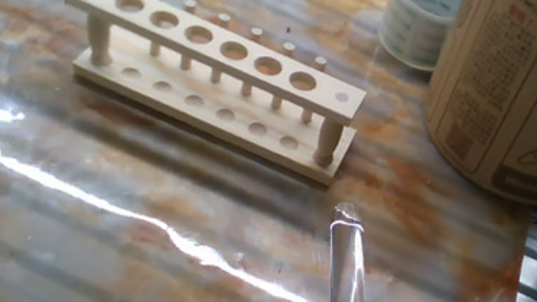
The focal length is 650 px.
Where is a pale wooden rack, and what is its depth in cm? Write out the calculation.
Location: (241, 78)
Endpoints: (88, 17), (354, 134)
Size in pixels = √((354 − 88)² + (134 − 17)²) = 291 px
Actual size ≈ 23.3 cm
Distance = focal length × actual size ÷ size in pixels = 650 × 23.3 ÷ 291 = 52.0 cm
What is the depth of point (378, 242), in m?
0.522
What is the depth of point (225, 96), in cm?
56.6
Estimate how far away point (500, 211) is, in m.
0.578
